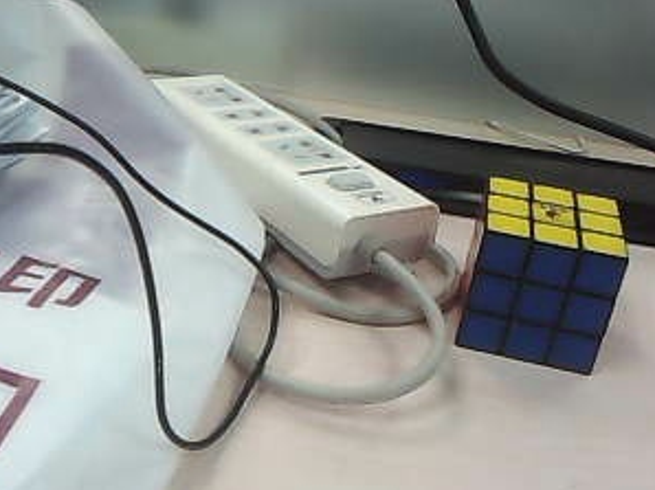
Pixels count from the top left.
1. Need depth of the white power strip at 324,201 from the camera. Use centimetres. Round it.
44
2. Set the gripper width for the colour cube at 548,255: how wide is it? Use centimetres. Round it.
6
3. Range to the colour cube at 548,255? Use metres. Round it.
0.40
